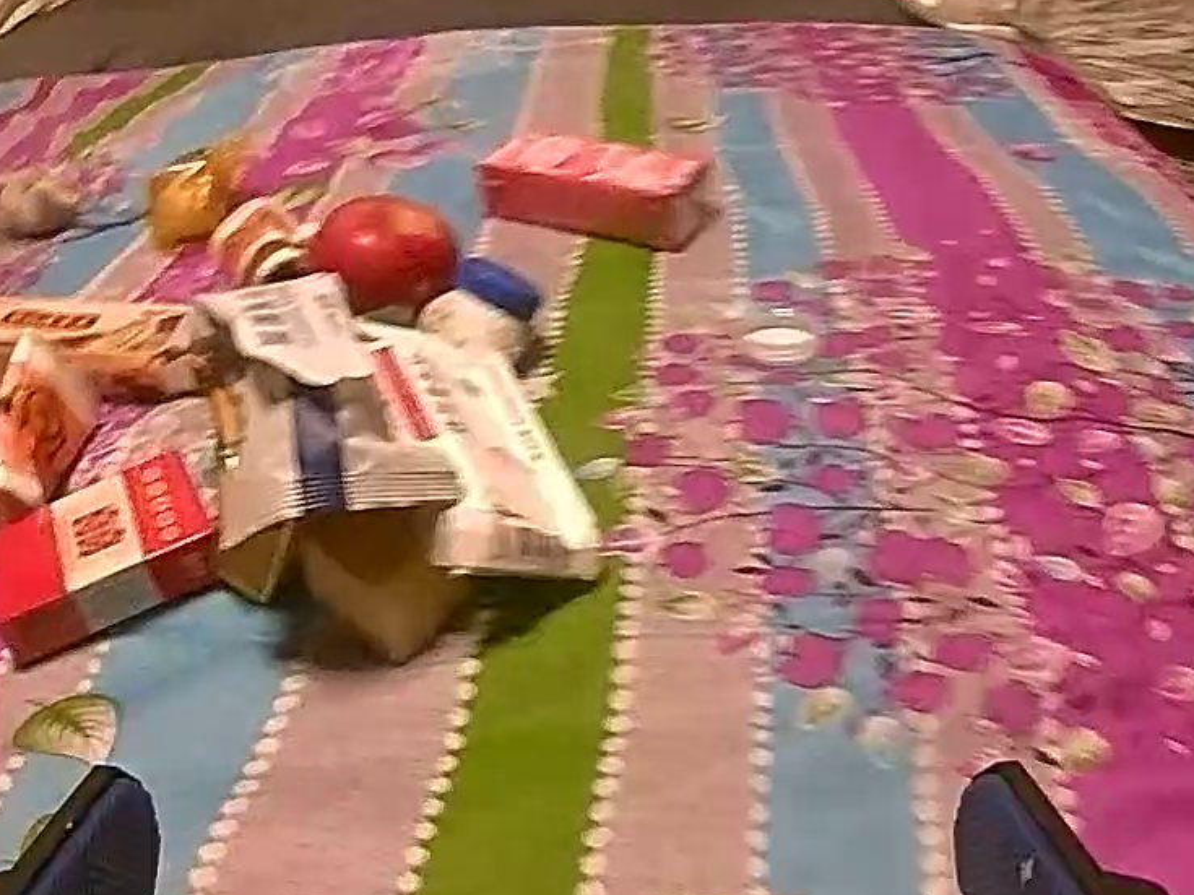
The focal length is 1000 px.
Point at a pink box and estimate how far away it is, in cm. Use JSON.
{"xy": [592, 190], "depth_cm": 55.0}
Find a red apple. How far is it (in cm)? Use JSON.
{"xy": [385, 247], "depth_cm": 46.0}
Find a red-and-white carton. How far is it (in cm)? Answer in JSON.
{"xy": [104, 544], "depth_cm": 34.0}
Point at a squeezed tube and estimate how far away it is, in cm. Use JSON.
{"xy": [36, 423], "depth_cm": 37.9}
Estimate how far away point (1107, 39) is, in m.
1.002
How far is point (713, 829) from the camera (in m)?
0.262
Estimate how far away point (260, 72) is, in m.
0.880
